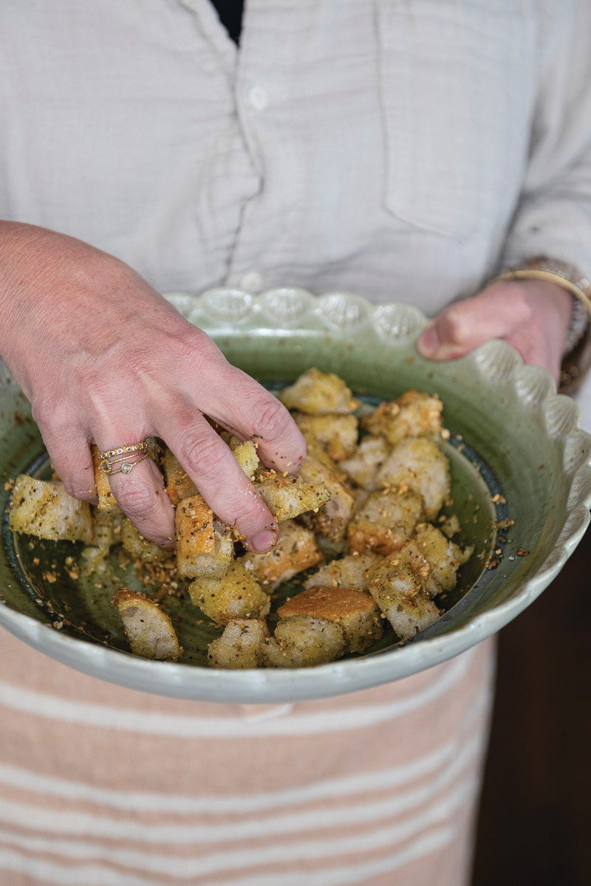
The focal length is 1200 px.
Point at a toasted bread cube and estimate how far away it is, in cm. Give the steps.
Pixel: (339, 612)
Edges: (292, 597), (381, 628)
Apparent size = √((381 - 292)² + (628 - 597)²) = 94 px
Real size ≈ 4.6 cm
Distance = focal length × real size / apparent size = 1200 × 4.6 / 94 = 58.7 cm
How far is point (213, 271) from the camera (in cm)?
74.9
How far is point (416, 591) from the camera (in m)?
0.591
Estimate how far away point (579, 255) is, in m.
0.769
